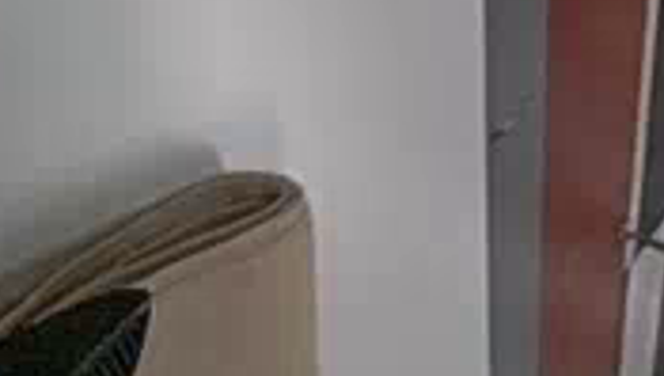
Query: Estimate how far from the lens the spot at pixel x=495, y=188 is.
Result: 246.5 cm
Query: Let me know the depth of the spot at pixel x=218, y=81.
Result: 39.3 cm
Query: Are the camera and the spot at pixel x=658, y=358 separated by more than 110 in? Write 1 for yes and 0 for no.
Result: 1
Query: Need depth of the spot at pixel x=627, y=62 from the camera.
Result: 300.5 cm
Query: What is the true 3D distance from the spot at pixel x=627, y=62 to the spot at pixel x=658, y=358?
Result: 235.2 cm
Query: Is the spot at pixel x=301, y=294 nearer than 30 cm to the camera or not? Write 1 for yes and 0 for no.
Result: 0
